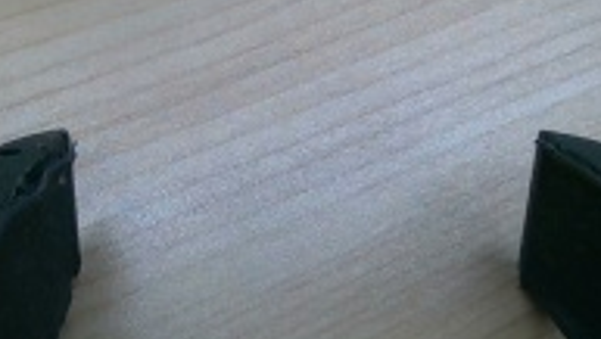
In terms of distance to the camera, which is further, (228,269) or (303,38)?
(303,38)

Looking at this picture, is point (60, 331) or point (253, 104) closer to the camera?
point (60, 331)

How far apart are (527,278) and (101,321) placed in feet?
0.21

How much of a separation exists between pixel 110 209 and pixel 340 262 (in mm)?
37

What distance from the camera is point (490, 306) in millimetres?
105

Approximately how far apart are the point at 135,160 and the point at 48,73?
2.5 cm

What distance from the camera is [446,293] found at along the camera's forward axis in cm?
10.5

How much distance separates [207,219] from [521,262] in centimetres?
4.9

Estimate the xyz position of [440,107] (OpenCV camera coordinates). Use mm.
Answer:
(24, -11, 120)

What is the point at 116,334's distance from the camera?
9.8cm

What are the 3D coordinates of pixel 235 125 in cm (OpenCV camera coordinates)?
(-1.1, -0.8, 11.5)

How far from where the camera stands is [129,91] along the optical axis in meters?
0.12

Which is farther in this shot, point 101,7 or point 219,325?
point 101,7

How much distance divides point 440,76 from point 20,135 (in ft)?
0.24

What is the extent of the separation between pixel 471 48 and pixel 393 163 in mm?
29

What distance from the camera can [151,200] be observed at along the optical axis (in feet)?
0.35

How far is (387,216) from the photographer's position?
110 millimetres

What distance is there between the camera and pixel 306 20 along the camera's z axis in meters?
0.13

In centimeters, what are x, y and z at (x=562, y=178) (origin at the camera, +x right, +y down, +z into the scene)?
(3.1, 0.1, 8.4)

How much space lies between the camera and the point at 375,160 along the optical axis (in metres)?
0.12

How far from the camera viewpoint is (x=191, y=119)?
0.12 meters
